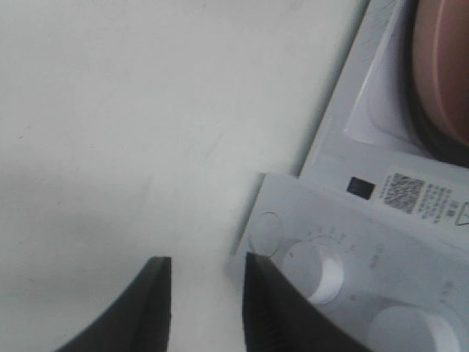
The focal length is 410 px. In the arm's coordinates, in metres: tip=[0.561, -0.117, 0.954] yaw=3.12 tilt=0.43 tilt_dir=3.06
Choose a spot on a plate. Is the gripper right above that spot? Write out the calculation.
Plate: pixel (444, 65)
Spot straight below the gripper: (84, 128)
Gap right in the image ≈ 0.269 m
Gap up in the image ≈ 0.039 m
Image right, in the arm's axes = (cos(yaw), sin(yaw)) = (cos(3.12), sin(3.12)) = (-1.000, 0.022)
Image up, in the arm's axes = (-sin(yaw), cos(yaw)) = (-0.022, -1.000)
Move = gap right × image right + gap up × image up = 0.269 × (-1.000, 0.022) + 0.039 × (-0.022, -1.000) = (-0.270, -0.033) m
Target = tip + move = (0.561, -0.117) + (-0.270, -0.033) = (0.291, -0.150) m
Length of the move = √((-0.270)² + (-0.033)²) = 0.272 m
Lined up (within 0.02 m)? 0.272 ≥ 0.02, so no
